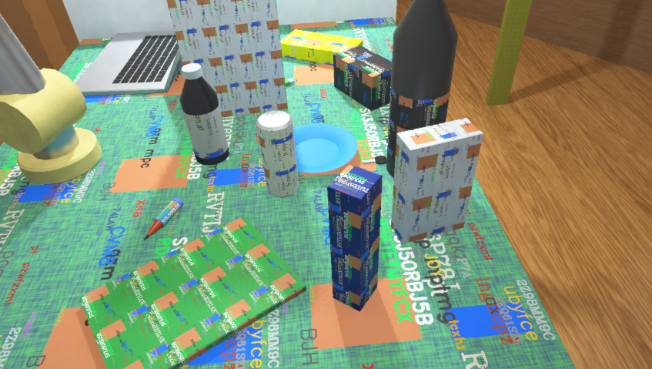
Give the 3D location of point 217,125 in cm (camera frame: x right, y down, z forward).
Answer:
(-18.3, -9.9, 79.0)

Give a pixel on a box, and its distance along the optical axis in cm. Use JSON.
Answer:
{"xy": [363, 76], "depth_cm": 91.5}

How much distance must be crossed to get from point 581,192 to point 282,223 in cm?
166.6

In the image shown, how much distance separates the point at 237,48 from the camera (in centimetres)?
86.2

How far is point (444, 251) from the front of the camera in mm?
652

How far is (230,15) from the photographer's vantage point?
82.1cm

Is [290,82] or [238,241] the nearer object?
[238,241]

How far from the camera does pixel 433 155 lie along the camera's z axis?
22.67 inches

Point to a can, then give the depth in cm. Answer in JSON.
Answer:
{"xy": [278, 152], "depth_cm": 69.1}

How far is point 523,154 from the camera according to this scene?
7.070ft

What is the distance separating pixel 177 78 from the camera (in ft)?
3.558

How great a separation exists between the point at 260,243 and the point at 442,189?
0.262 metres

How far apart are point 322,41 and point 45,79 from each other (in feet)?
1.976

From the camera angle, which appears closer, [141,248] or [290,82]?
[141,248]

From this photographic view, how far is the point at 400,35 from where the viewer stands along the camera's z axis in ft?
2.075

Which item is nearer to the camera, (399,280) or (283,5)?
(399,280)

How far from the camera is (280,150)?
27.14 inches

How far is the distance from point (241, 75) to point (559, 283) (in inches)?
51.43

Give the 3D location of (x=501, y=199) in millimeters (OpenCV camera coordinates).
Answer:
(721, 63, 1928)

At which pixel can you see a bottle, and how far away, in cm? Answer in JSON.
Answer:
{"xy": [203, 117], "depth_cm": 76.5}
